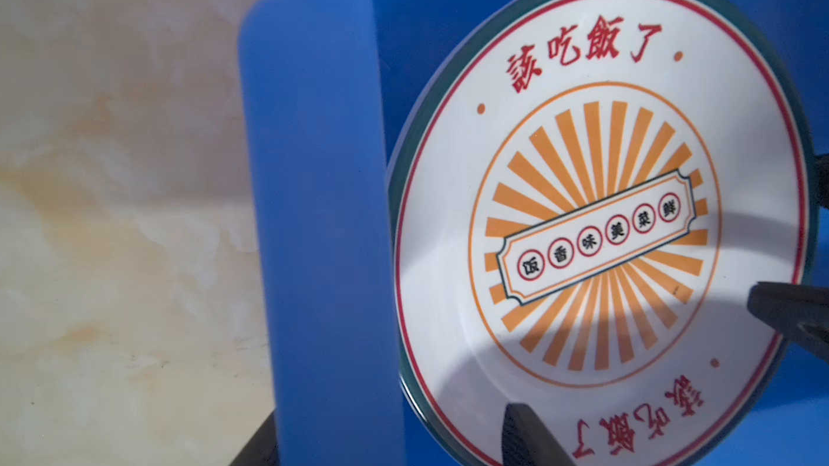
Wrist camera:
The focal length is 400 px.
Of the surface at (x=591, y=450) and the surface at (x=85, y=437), the surface at (x=591, y=450) is higher.
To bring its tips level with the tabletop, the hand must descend 0.069 m.
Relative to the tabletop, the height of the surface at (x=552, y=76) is 0.024 m.
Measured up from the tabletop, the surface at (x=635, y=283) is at 0.020 m.
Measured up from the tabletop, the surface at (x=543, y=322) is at 0.019 m.
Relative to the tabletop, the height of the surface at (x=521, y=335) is 0.020 m.
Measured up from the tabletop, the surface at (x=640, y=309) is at 0.019 m.
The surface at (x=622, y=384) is 0.021 m above the tabletop.
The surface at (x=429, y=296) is 0.025 m above the tabletop.
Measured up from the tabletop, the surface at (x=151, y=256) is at 0.000 m.
